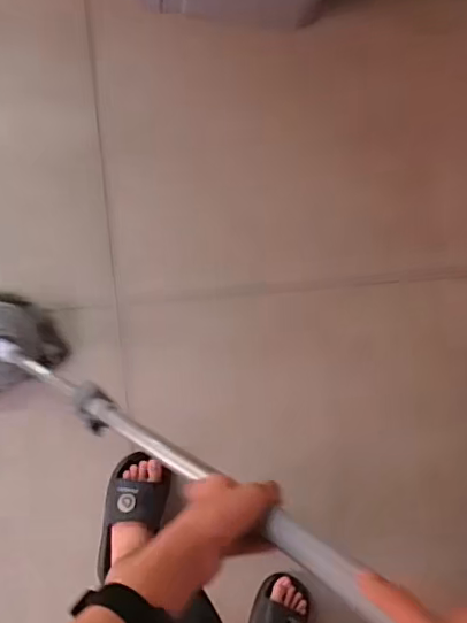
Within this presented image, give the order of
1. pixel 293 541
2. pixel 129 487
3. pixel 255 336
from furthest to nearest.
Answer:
1. pixel 255 336
2. pixel 129 487
3. pixel 293 541

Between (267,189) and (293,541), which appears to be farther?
(267,189)

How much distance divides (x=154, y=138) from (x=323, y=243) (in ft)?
1.29

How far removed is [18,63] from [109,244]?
376mm

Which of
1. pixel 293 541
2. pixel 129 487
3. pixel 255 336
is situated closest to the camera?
pixel 293 541

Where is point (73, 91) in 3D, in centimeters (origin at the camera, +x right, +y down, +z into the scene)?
(-31.7, -41.8, 138.7)

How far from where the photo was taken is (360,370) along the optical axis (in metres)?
1.35

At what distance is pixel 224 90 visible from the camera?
1394 millimetres

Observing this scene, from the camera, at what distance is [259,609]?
1.30 m

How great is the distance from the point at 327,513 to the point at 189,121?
2.741 feet

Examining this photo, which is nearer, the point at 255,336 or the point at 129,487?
the point at 129,487

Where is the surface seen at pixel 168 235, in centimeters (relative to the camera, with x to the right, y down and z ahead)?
(-13.3, -14.4, 137.8)

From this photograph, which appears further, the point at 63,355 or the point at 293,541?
the point at 63,355

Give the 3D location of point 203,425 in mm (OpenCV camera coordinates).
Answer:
(-66, 249, 1392)

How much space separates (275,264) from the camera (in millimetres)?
1397

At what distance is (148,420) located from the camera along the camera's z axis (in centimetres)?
136.9

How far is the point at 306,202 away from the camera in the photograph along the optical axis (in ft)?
4.51

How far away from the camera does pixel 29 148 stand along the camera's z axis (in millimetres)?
1328

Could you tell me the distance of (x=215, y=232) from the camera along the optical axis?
1.39 meters

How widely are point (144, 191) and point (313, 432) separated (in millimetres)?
596

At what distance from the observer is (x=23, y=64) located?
4.501ft

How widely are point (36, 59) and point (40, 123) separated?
127 mm

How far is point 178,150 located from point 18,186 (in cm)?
31.8
